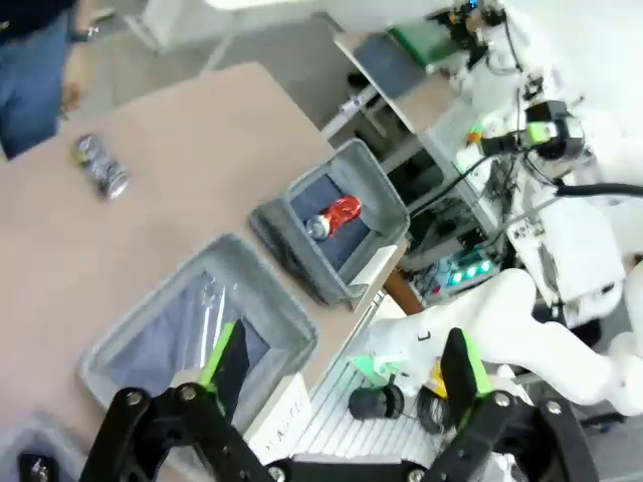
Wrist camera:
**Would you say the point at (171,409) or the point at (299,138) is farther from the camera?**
The point at (299,138).

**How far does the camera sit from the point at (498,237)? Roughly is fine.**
1.94 metres.

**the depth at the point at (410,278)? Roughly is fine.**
2.26 metres.

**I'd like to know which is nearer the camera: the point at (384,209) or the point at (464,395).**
The point at (464,395).

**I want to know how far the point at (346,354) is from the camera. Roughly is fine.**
0.84 metres.

